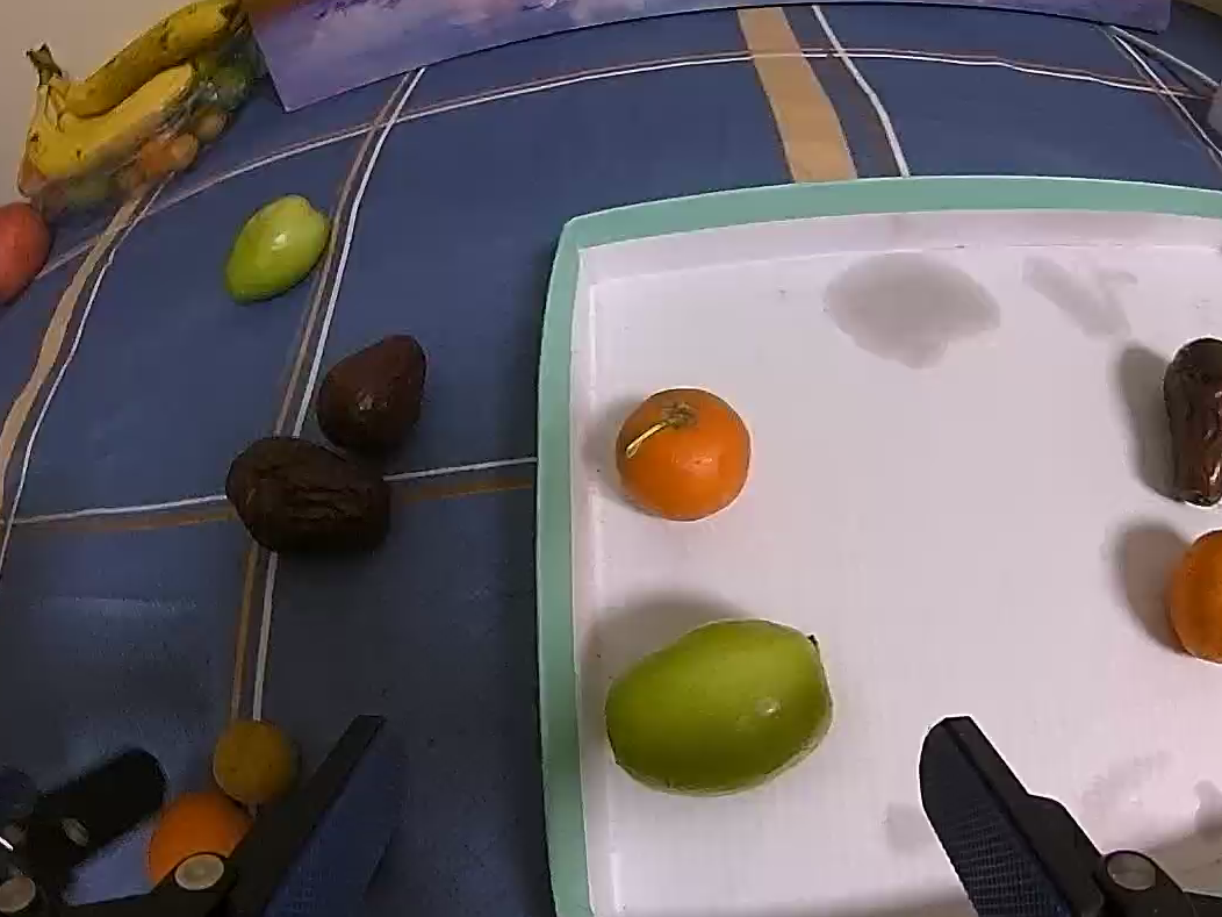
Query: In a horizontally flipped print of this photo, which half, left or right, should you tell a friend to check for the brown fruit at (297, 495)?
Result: right
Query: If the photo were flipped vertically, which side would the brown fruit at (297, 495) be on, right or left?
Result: left
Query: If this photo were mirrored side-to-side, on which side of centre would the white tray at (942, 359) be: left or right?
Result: left
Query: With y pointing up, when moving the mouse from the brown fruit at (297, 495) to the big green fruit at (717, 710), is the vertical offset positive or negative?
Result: negative
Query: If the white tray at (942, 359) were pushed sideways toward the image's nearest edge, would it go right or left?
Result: right
